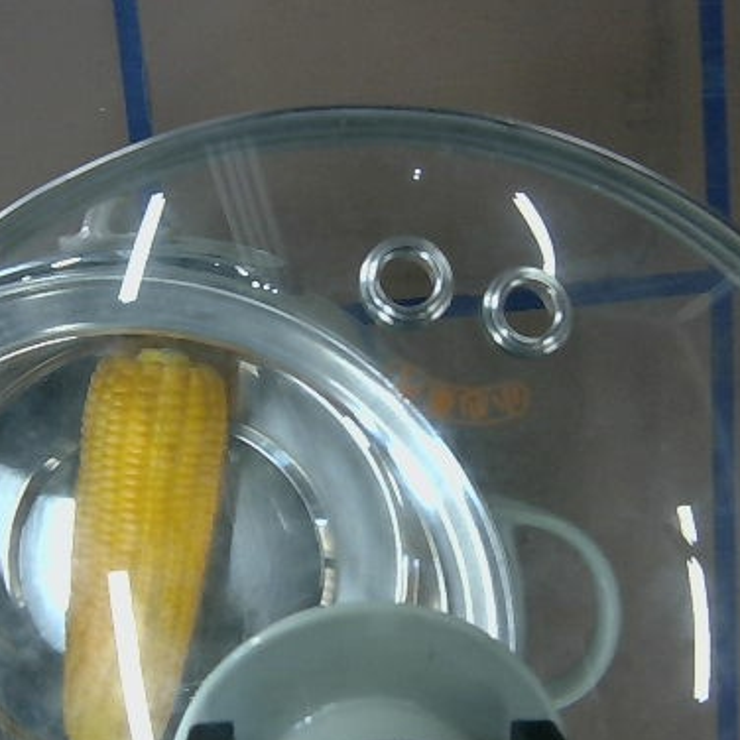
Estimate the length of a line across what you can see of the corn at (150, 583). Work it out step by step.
Actual size: about 4.1 cm
Endpoints: (73, 576), (200, 589)
Size in pixels = sqrt((200 - 73)^2 + (589 - 576)^2) = 128 px
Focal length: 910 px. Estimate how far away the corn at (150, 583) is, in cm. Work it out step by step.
Depth = focal length * actual size / size in pixels = 910 * 4.1 / 128 = 29.1 cm
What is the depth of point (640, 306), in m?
0.366
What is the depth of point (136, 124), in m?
0.381
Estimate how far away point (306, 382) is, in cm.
25.3
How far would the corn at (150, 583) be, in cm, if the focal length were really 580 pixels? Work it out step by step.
Depth = focal length * actual size / size in pixels = 580 * 4.1 / 128 = 18.6 cm
